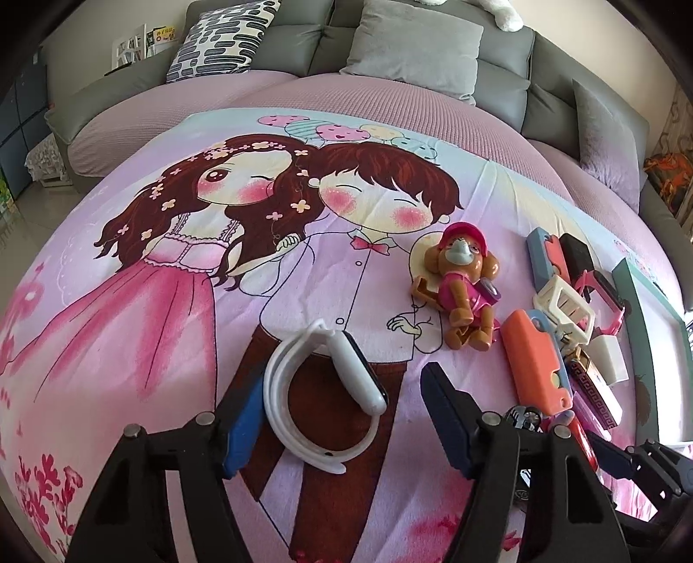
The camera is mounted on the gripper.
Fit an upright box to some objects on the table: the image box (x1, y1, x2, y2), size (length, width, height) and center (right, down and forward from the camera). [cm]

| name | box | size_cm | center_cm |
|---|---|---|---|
| white smartwatch | [263, 319, 388, 474] | [5.7, 4.3, 2.8] | [-1.0, 4.9, 9.7] |
| brown monkey toy | [411, 222, 500, 351] | [7.1, 4.8, 3.1] | [6.4, 0.1, 14.4] |

